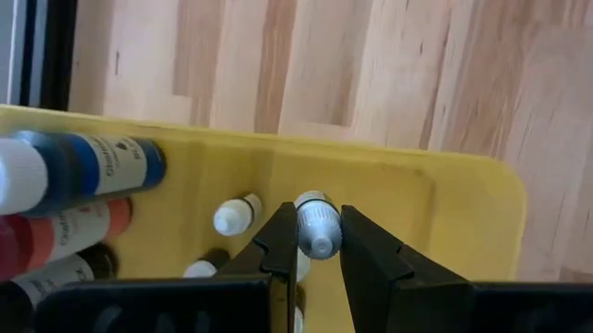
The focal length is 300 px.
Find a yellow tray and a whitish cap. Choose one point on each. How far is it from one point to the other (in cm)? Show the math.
Yellow tray: at (443, 199), depth ≈ 17.8 cm
Whitish cap: at (23, 169), depth ≈ 10.1 cm
Offset in the image plane ≈ 18.0 cm
Depth offset = 17.8 − 10.1 = 7.7 cm
Straight-line distance = √(offset in the image plane² + depth offset²) = √(18.0² + 7.7²) = 19.6 cm
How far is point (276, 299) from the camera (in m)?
0.05
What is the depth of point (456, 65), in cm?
17.3
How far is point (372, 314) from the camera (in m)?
0.07
